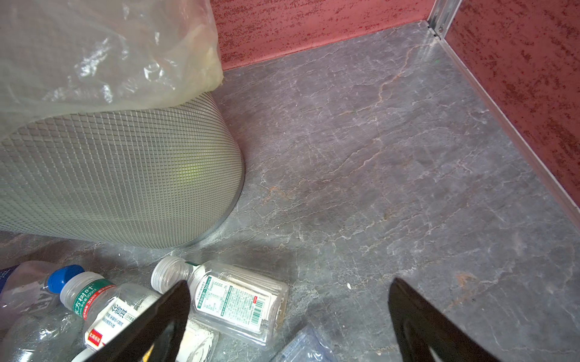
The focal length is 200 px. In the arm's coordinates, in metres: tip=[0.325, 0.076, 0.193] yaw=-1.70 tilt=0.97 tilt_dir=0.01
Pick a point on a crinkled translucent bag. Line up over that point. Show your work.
Crinkled translucent bag: pixel (91, 55)
Where the gripper would land: (314, 291)
Error right in the picture ≈ -0.074 m
Error up in the picture ≈ 0.086 m
Picture right, in the arm's axes = (cos(yaw), sin(yaw)) = (cos(-1.70), sin(-1.70)) = (-0.129, -0.992)
Picture up, in the arm's axes = (-sin(yaw), cos(yaw)) = (0.992, -0.129)
Move = error right × picture right + error up × picture up = -0.074 × (-0.129, -0.992) + 0.086 × (0.992, -0.129) = (0.095, 0.062) m
Target = tip + move = (0.325, 0.076) + (0.095, 0.062) = (0.420, 0.138) m
Distance to move = √(0.095² + 0.062²) = 0.113 m
Lined up before the move (within 0.02 m)? 0.113 ≥ 0.02, so no
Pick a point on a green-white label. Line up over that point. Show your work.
Green-white label: pixel (99, 285)
Where the gripper would land: (314, 291)
Error right in the picture ≈ -0.268 m
Error up in the picture ≈ 0.008 m
Picture right, in the arm's axes = (cos(yaw), sin(yaw)) = (cos(-1.70), sin(-1.70)) = (-0.129, -0.992)
Picture up, in the arm's axes = (-sin(yaw), cos(yaw)) = (0.992, -0.129)
Move = error right × picture right + error up × picture up = -0.268 × (-0.129, -0.992) + 0.008 × (0.992, -0.129) = (0.043, 0.265) m
Target = tip + move = (0.325, 0.076) + (0.043, 0.265) = (0.368, 0.341) m
Distance to move = √(0.043² + 0.265²) = 0.268 m
Lined up before the move (within 0.02 m)? 0.268 ≥ 0.02, so no
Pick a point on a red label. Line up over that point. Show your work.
Red label: pixel (95, 336)
Where the gripper would land: (314, 291)
Error right in the picture ≈ -0.226 m
Error up in the picture ≈ -0.037 m
Picture right, in the arm's axes = (cos(yaw), sin(yaw)) = (cos(-1.70), sin(-1.70)) = (-0.129, -0.992)
Picture up, in the arm's axes = (-sin(yaw), cos(yaw)) = (0.992, -0.129)
Move = error right × picture right + error up × picture up = -0.226 × (-0.129, -0.992) + (-0.037) × (0.992, -0.129) = (-0.008, 0.229) m
Target = tip + move = (0.325, 0.076) + (-0.008, 0.229) = (0.317, 0.305) m
Distance to move = √((-0.008)² + 0.229²) = 0.229 m
Lined up before the move (within 0.02 m)? 0.229 ≥ 0.02, so no
